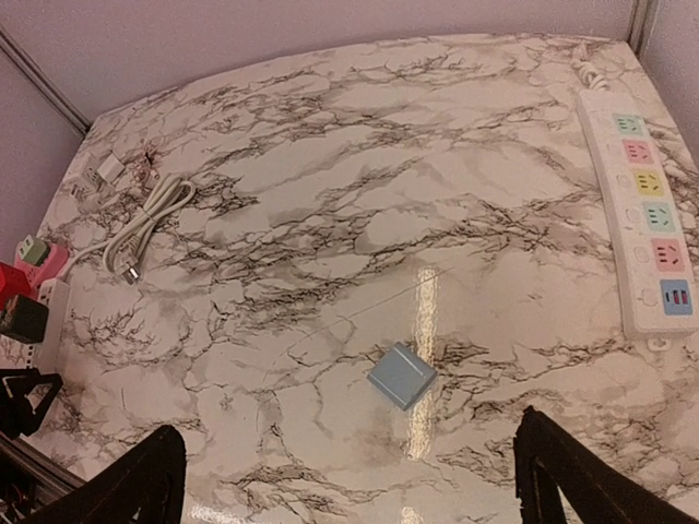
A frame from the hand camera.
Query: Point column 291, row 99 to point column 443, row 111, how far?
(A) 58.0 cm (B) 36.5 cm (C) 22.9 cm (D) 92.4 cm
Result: C
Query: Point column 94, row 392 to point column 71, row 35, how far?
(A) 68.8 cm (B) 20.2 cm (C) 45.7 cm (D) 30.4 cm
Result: A
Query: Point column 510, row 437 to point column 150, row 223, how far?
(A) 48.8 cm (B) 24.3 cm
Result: A
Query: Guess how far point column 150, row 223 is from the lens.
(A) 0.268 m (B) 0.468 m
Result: B
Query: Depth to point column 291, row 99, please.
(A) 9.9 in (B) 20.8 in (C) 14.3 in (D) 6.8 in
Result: B
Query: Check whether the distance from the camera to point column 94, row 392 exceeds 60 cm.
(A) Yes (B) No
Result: B
